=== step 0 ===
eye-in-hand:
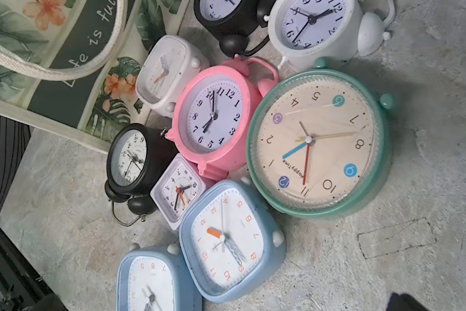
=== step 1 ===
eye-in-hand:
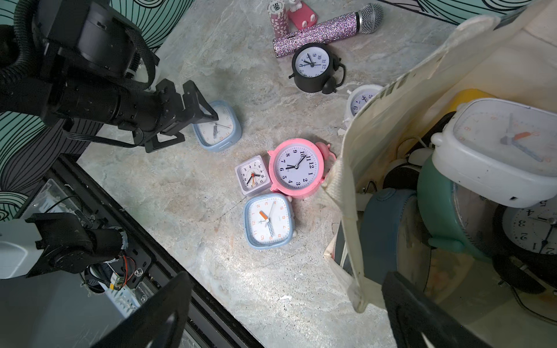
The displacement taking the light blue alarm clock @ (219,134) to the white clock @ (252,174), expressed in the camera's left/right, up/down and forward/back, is 8 cm to the right, 8 cm down and 3 cm back.
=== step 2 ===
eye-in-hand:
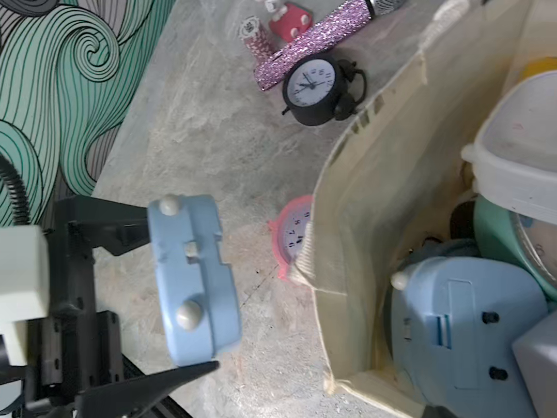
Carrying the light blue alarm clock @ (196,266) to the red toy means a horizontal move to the right in the frame.
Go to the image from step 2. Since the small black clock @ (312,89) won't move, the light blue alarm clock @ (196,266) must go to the right in the image to meet it.
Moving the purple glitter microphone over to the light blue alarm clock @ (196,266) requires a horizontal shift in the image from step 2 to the left.
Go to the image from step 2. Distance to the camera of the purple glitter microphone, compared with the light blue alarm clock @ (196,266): farther.
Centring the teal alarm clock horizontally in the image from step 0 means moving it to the left.
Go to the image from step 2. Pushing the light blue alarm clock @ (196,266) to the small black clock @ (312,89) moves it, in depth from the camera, farther
